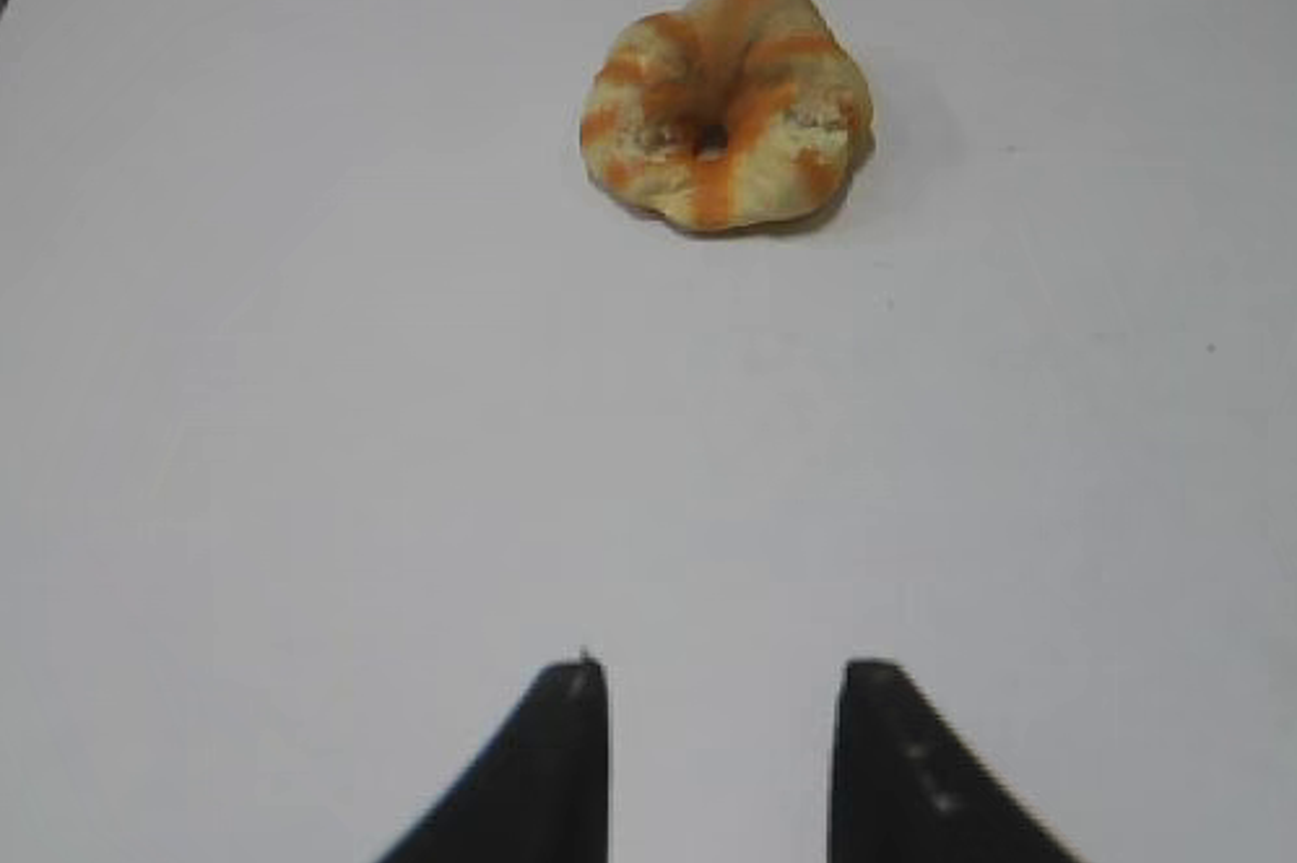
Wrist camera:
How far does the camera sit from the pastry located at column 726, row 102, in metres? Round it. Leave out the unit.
0.45

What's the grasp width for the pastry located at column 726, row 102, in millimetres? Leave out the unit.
97

